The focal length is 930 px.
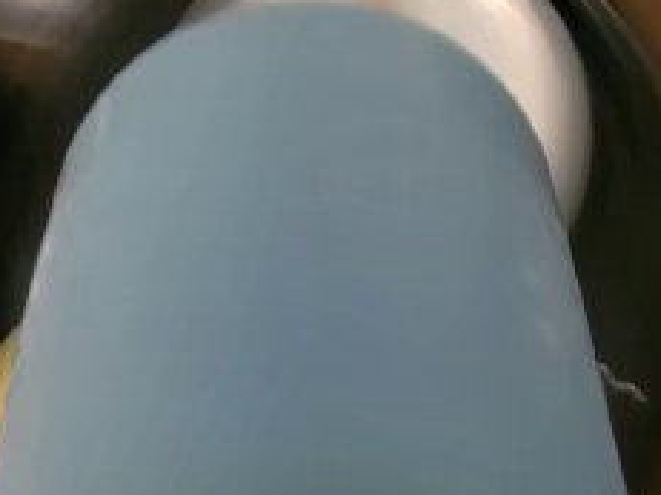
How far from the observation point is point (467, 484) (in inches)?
2.77

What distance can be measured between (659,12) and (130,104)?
0.332m

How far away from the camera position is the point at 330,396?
0.234ft

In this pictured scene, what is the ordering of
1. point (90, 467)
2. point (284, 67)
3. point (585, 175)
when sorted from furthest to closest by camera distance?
1. point (585, 175)
2. point (284, 67)
3. point (90, 467)

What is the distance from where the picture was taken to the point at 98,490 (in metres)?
0.070

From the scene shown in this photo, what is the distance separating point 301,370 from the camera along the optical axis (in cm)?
7.2

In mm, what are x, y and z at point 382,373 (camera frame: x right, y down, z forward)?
(4, 10, 73)

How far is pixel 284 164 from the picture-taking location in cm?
8.5

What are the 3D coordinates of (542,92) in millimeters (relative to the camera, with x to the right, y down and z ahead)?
(87, -63, 390)

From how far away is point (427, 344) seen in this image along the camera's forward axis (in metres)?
0.076

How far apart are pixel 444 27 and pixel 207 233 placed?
354 mm

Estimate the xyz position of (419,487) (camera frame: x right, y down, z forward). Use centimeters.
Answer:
(0.7, 1.8, 6.9)

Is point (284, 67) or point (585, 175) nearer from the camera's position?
point (284, 67)

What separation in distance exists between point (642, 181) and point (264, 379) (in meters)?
0.329

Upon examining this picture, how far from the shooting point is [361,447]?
6.9cm

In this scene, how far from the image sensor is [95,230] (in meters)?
0.088

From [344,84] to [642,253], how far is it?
0.303 m

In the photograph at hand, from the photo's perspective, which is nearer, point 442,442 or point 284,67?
point 442,442

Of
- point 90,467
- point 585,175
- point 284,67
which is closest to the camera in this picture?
point 90,467

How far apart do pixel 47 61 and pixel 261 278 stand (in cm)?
46.9

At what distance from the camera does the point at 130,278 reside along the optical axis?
0.081 m

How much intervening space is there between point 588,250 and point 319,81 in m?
0.306
